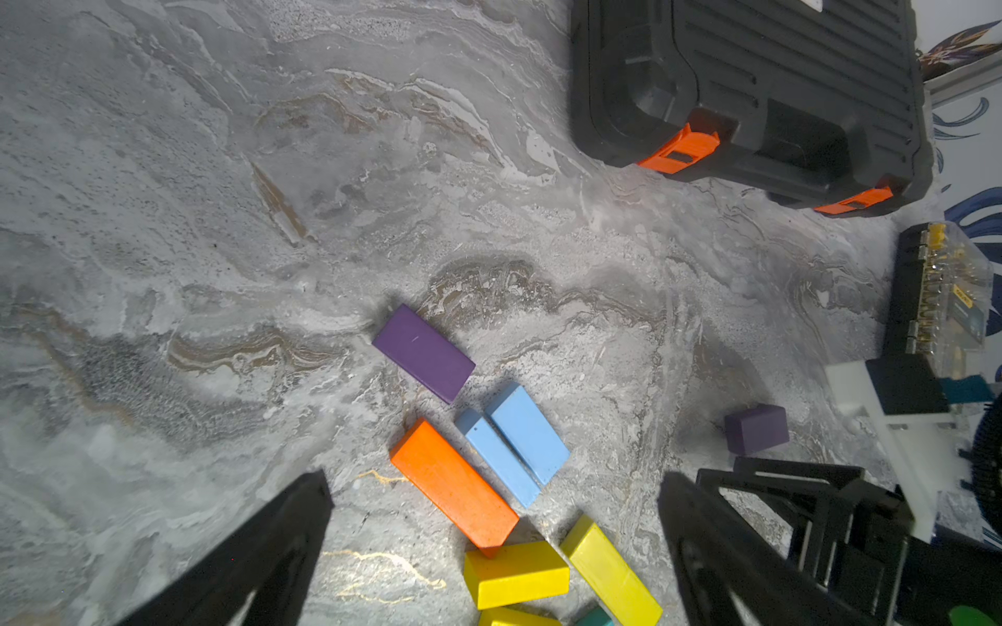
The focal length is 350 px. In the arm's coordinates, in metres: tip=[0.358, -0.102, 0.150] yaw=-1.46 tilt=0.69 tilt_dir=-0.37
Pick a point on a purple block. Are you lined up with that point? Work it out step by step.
Purple block: pixel (408, 340)
Where the gripper would land if lowered vertically: (415, 410)
Gap right in the image ≈ -0.007 m
Gap up in the image ≈ 0.042 m
Image right, in the arm's axes = (cos(yaw), sin(yaw)) = (cos(-1.46), sin(-1.46)) = (0.111, -0.994)
Image up, in the arm's axes = (-sin(yaw), cos(yaw)) = (0.994, 0.111)
Move = gap right × image right + gap up × image up = -0.007 × (0.111, -0.994) + 0.042 × (0.994, 0.111) = (0.041, 0.012) m
Target = tip + move = (0.358, -0.102) + (0.041, 0.012) = (0.399, -0.090) m
Distance to move = √(0.041² + 0.012²) = 0.043 m
Lined up (within 0.02 m)? 0.043 ≥ 0.02, so no
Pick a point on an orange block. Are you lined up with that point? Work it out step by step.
Orange block: pixel (429, 461)
Where the gripper would land if lowered vertically: (415, 410)
Gap right in the image ≈ 0.007 m
Gap up in the image ≈ -0.026 m
Image right, in the arm's axes = (cos(yaw), sin(yaw)) = (cos(-1.46), sin(-1.46)) = (0.111, -0.994)
Image up, in the arm's axes = (-sin(yaw), cos(yaw)) = (0.994, 0.111)
Move = gap right × image right + gap up × image up = 0.007 × (0.111, -0.994) + (-0.026) × (0.994, 0.111) = (-0.025, -0.010) m
Target = tip + move = (0.358, -0.102) + (-0.025, -0.010) = (0.333, -0.112) m
Distance to move = √((-0.025)² + (-0.010)²) = 0.027 m
Lined up (within 0.02 m)? 0.027 ≥ 0.02, so no
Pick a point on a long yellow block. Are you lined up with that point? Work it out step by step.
Long yellow block: pixel (593, 555)
Where the gripper would land if lowered vertically: (415, 410)
Gap right in the image ≈ 0.121 m
Gap up in the image ≈ -0.096 m
Image right, in the arm's axes = (cos(yaw), sin(yaw)) = (cos(-1.46), sin(-1.46)) = (0.111, -0.994)
Image up, in the arm's axes = (-sin(yaw), cos(yaw)) = (0.994, 0.111)
Move = gap right × image right + gap up × image up = 0.121 × (0.111, -0.994) + (-0.096) × (0.994, 0.111) = (-0.082, -0.131) m
Target = tip + move = (0.358, -0.102) + (-0.082, -0.131) = (0.276, -0.233) m
Distance to move = √((-0.082)² + (-0.131)²) = 0.155 m
Lined up (within 0.02 m)? 0.155 ≥ 0.02, so no
